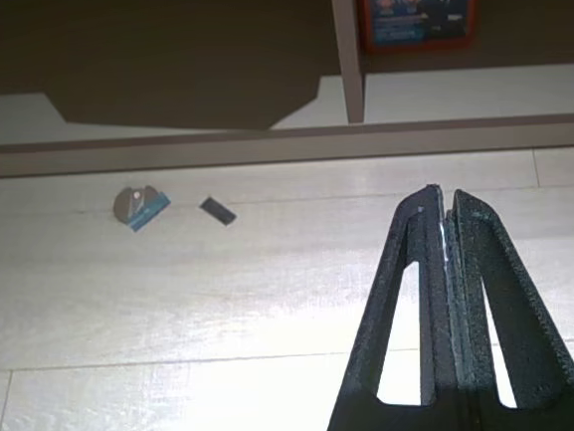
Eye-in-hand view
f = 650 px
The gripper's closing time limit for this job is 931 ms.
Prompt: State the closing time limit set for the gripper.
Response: 931 ms

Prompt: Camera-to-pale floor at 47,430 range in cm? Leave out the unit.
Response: 73.0

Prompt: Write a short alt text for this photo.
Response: A black gripper points over a pale plank floor with small items lying near a shelving unit.

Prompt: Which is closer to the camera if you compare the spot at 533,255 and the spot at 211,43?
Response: spot at 533,255

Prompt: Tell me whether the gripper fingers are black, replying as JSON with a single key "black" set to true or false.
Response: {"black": true}

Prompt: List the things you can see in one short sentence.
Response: There is a black gripper, a pale floor, a shelf with a divider, a grey-and-blue item, a small dark rectangular piece and a red-edged object on the shelf.

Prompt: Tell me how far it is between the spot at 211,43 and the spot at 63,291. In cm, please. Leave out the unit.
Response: 34.9

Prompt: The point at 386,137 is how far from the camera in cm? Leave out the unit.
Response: 77.4

